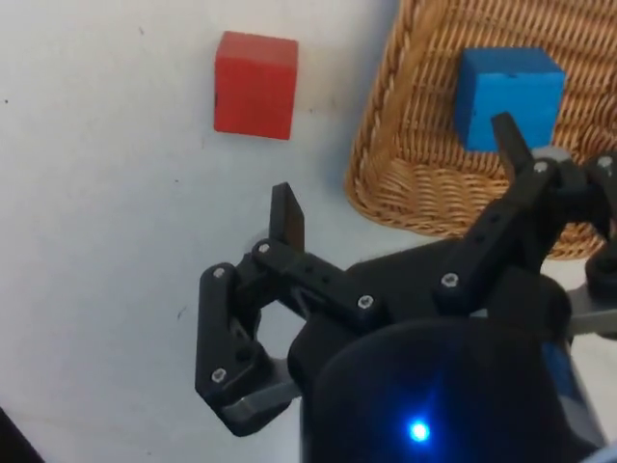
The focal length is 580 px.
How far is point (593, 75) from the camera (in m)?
0.389
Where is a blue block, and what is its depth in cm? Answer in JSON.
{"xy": [507, 97], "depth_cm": 34.1}
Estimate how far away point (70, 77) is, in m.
0.405
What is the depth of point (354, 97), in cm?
41.2
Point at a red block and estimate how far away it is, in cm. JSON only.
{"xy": [255, 85], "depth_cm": 35.5}
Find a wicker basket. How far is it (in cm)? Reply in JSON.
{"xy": [386, 146], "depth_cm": 40.0}
